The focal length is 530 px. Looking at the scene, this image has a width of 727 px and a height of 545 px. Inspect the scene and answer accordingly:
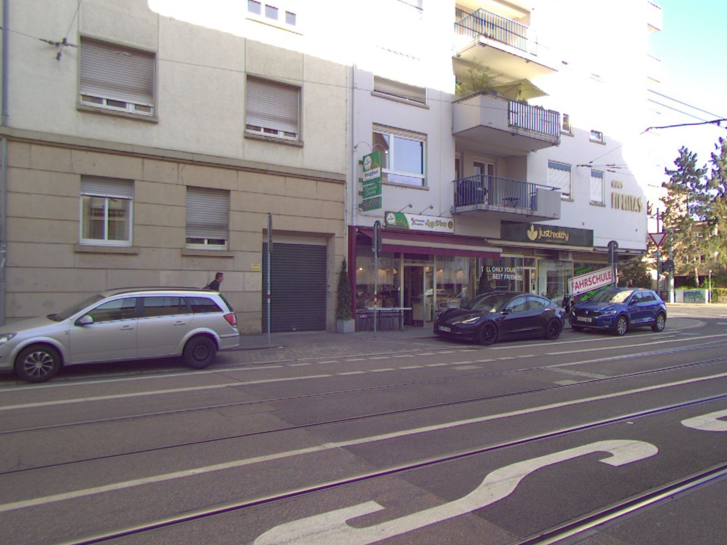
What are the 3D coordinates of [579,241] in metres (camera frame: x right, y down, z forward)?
(9.72, -1.35, 23.61)

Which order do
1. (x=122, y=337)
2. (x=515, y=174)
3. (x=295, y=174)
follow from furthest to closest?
(x=515, y=174) > (x=295, y=174) > (x=122, y=337)

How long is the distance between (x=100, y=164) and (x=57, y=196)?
122 centimetres

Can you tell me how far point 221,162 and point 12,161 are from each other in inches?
188

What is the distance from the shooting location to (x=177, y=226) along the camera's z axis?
13854mm

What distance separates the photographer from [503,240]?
20.8m

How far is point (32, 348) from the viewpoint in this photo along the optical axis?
876cm

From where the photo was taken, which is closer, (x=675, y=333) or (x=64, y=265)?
(x=64, y=265)

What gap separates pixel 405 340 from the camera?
14153mm

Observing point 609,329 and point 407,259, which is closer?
point 609,329

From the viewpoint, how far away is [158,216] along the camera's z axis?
44.6 ft

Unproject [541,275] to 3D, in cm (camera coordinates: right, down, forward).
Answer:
(839, 15, 2467)

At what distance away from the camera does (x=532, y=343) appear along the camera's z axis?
13813mm

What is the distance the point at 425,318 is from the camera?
19.0 meters

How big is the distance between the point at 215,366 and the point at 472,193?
1127 centimetres

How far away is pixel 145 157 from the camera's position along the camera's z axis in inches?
529

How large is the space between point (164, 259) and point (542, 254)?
54.8ft

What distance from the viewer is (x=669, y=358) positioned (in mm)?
10523

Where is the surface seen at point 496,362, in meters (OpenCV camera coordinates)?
(2.49, 1.63, 9.87)

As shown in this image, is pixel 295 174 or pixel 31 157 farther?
pixel 295 174

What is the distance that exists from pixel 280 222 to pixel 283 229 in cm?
39

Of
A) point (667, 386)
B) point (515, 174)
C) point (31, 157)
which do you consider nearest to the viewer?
point (667, 386)

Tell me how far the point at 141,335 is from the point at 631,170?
2423 centimetres
